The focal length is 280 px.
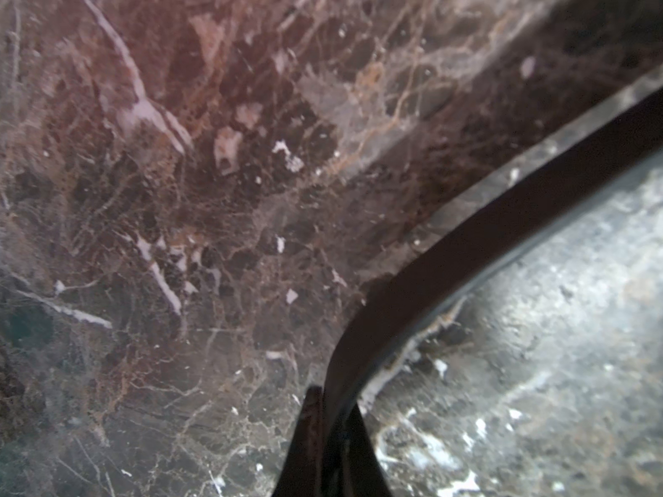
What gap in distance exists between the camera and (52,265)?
16.5 centimetres

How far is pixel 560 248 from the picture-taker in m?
0.079

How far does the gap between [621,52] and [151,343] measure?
0.668ft

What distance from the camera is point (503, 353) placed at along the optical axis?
0.299ft

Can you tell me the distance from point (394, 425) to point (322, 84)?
0.118 m

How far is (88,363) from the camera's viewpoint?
0.588ft

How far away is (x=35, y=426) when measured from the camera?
0.769 feet

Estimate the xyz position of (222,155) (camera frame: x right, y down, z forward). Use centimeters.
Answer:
(-4.1, -3.3, 10.6)

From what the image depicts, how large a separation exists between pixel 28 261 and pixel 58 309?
32 millimetres

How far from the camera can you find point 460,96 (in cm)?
7.7

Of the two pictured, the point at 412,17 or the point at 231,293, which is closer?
the point at 412,17

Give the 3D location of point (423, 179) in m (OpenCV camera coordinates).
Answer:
(0.028, -0.020, 0.086)

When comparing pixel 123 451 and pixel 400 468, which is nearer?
pixel 400 468

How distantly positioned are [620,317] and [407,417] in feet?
0.237

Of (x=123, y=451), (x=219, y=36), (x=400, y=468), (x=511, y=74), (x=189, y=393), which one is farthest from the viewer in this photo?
(x=123, y=451)

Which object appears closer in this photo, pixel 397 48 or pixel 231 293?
pixel 397 48

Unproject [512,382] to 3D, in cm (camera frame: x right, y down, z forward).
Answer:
(5.8, 4.0, 9.3)

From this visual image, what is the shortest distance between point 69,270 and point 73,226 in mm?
28

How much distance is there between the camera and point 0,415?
254 mm

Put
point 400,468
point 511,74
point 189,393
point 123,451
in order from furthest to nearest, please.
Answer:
1. point 123,451
2. point 189,393
3. point 400,468
4. point 511,74

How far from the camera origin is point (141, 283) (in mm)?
141

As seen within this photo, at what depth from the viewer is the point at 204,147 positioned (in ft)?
0.355

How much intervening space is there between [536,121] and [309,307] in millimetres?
89
